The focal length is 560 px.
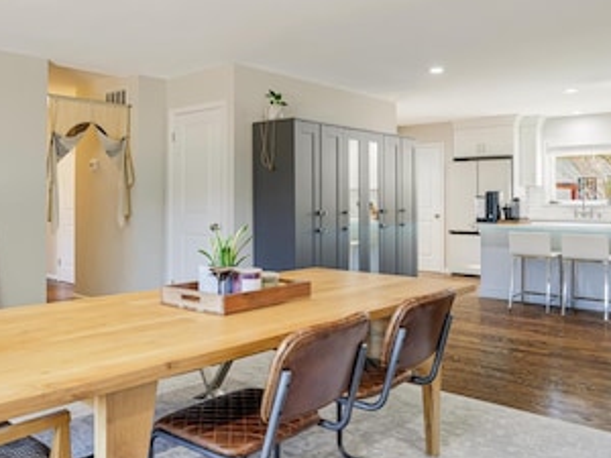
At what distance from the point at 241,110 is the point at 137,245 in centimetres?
170

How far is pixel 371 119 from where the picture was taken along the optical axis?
22.1 feet

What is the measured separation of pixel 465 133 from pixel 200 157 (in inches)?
197

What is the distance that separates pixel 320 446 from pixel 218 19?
276 cm

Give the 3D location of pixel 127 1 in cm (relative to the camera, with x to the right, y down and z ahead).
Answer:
(-112, -143, 332)

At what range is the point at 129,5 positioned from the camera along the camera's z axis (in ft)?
11.1

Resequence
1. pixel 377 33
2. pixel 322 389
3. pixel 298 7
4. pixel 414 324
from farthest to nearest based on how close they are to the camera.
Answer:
1. pixel 377 33
2. pixel 298 7
3. pixel 414 324
4. pixel 322 389

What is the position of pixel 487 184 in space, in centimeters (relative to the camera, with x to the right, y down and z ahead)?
(261, -69, 862)

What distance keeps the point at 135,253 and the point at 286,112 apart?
204cm

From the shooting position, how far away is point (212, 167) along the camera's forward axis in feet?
16.9

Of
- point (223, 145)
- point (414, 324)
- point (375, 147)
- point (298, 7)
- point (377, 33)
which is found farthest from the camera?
point (375, 147)

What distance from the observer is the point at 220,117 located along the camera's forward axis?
5.06 metres

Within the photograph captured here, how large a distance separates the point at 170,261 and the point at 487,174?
517 cm

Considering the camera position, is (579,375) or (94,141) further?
(94,141)

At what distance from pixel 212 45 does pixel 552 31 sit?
2569mm

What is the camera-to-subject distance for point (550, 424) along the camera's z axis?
309cm

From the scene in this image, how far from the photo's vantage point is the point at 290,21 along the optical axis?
3874 mm

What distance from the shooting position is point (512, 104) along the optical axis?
7602 millimetres

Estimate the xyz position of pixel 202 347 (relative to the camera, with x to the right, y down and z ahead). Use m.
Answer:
(-0.29, 0.32, 1.54)

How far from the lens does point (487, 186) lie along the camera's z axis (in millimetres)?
8602

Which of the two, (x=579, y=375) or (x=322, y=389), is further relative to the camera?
(x=579, y=375)

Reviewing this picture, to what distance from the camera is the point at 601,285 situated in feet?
20.5

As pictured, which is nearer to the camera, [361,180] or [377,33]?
[377,33]
